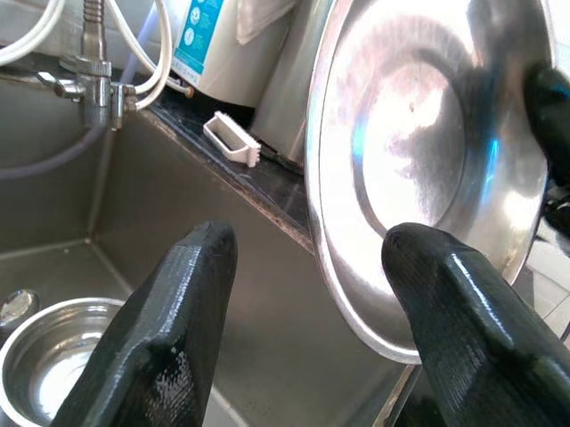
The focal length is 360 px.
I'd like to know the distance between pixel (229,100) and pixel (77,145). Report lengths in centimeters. 18.4 centimeters.
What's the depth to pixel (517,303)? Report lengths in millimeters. 61 millimeters.
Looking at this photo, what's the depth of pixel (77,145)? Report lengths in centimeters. 40.2 centimeters.
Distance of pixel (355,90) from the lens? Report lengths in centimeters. 15.0 centimeters.
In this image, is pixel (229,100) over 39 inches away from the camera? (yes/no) No.
